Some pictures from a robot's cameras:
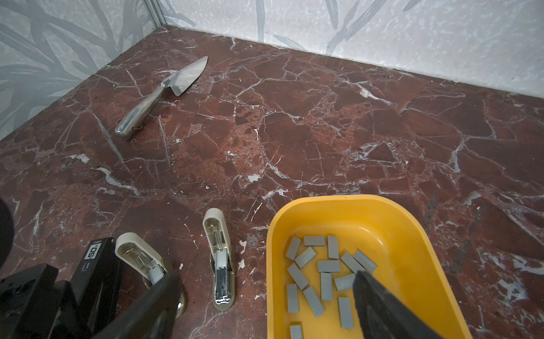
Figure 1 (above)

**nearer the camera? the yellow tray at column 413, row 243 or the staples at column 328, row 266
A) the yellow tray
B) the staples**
A

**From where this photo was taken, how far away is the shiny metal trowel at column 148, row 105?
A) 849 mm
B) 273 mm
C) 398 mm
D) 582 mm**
C

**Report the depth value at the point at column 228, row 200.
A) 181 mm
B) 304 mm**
B

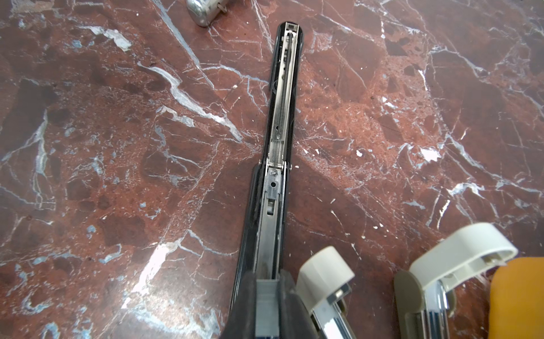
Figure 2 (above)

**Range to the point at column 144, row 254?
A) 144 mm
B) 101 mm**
A

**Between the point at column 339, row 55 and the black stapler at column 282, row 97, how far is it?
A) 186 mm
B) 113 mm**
B

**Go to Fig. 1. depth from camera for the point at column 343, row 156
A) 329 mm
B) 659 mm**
A

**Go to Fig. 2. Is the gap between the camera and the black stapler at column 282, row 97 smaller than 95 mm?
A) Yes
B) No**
B

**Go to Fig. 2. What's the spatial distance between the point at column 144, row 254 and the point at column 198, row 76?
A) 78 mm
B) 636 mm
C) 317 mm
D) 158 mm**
D

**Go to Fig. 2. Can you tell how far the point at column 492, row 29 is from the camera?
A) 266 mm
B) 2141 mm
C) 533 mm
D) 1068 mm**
A

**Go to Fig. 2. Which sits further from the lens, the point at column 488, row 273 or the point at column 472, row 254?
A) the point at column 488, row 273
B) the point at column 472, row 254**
A

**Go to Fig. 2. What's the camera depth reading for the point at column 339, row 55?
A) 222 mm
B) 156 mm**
A

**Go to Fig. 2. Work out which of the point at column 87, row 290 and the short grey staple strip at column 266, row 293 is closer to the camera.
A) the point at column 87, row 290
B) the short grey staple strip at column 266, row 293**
B

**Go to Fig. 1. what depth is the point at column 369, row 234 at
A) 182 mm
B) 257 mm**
B

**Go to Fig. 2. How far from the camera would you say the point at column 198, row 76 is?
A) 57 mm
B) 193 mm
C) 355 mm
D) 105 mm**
B

